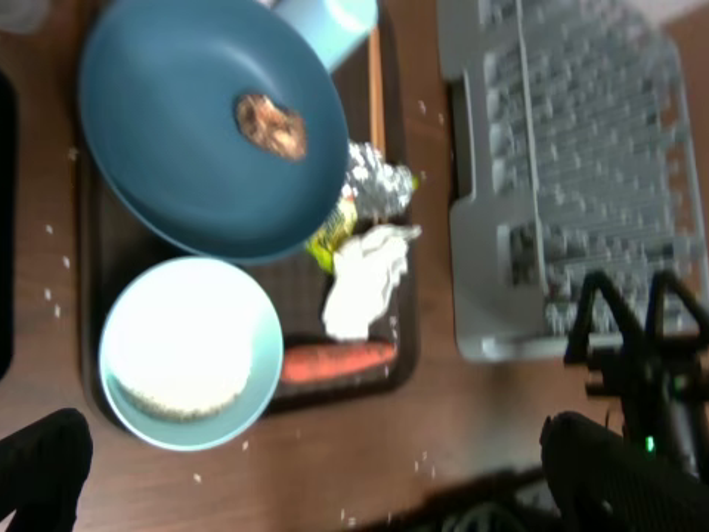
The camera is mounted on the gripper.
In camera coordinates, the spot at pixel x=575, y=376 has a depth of 68 cm.
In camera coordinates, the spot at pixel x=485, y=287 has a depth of 51 cm.
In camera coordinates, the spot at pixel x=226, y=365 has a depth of 33 cm.
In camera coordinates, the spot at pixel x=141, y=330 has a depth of 31 cm.
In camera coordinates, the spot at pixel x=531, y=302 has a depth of 48 cm.
